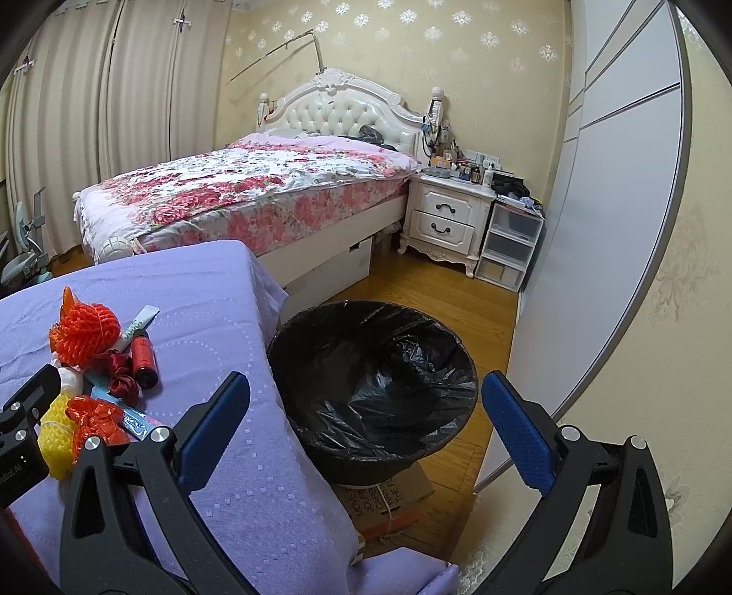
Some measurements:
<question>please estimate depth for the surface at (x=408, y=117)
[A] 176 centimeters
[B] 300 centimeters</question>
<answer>[A] 176 centimeters</answer>
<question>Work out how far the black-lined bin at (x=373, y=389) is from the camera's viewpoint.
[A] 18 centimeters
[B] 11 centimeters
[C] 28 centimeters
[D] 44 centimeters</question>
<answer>[D] 44 centimeters</answer>
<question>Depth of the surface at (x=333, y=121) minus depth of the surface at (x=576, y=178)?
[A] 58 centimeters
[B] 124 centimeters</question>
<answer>[B] 124 centimeters</answer>
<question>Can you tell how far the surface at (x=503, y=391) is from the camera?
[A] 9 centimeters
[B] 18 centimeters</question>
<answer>[A] 9 centimeters</answer>
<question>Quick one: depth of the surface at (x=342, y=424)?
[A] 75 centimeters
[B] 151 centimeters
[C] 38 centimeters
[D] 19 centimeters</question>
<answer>[C] 38 centimeters</answer>
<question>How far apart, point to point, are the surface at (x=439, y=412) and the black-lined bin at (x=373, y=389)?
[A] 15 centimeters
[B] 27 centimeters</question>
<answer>[A] 15 centimeters</answer>
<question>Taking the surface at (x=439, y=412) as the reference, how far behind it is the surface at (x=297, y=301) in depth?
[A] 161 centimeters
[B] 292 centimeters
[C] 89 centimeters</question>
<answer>[C] 89 centimeters</answer>
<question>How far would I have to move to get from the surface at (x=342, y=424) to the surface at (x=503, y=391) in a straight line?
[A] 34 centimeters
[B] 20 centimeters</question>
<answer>[A] 34 centimeters</answer>
